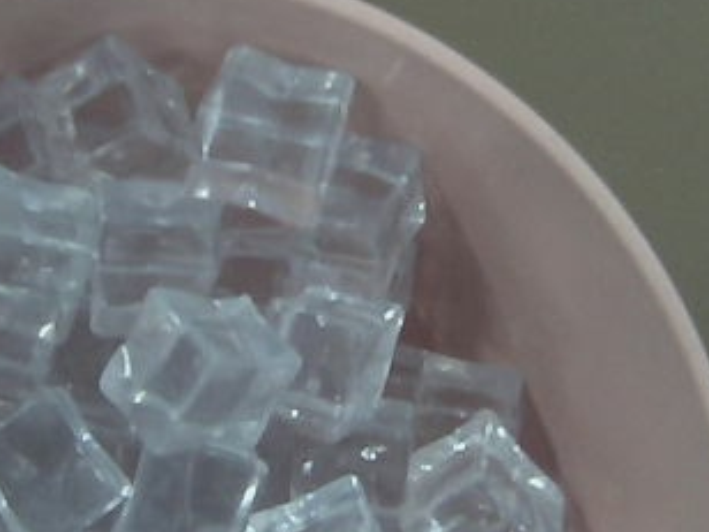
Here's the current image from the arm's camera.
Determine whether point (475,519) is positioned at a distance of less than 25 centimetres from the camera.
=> yes
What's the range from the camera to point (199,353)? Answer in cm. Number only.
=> 18.8
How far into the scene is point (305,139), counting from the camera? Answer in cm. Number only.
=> 18.7
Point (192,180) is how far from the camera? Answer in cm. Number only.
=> 18.9
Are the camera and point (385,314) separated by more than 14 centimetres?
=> yes
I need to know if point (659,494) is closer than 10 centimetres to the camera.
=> no
